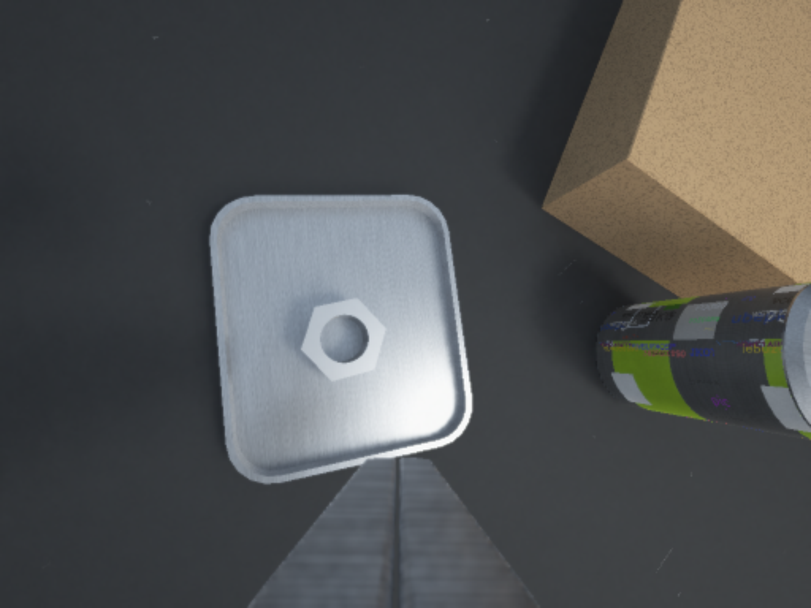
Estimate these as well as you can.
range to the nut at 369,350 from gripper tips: 9.5 centimeters
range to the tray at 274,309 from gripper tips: 12.8 centimeters
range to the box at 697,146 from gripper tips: 24.1 centimeters
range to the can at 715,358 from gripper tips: 17.7 centimeters
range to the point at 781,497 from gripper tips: 38.4 centimeters
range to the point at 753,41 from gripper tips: 33.9 centimeters
